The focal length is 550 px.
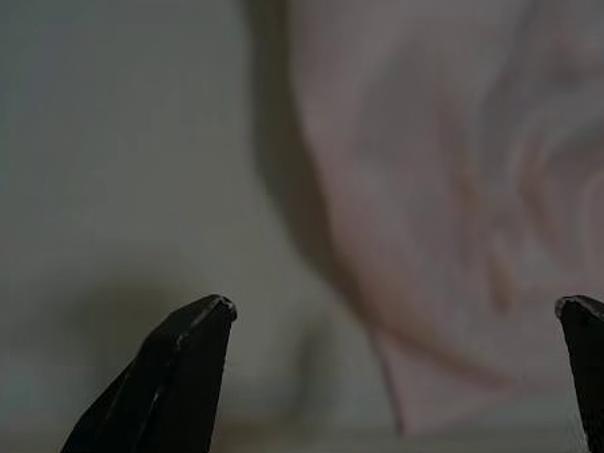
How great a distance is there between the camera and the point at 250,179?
0.240 metres

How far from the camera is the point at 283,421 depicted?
0.753 ft

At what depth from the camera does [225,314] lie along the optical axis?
0.108m

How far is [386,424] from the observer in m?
0.225

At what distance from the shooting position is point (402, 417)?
0.221 metres

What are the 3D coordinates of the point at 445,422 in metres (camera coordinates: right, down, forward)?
(0.060, 0.082, 0.221)

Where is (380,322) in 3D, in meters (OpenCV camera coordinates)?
(0.031, 0.038, 0.215)

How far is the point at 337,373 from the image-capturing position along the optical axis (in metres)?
0.218

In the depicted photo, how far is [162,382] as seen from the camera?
0.077 m

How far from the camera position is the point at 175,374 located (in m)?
0.080

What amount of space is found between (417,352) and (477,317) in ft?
0.090

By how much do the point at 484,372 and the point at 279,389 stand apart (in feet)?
0.269

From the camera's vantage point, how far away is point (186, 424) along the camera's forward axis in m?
0.084

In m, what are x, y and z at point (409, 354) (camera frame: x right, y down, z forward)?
(0.043, 0.051, 0.212)
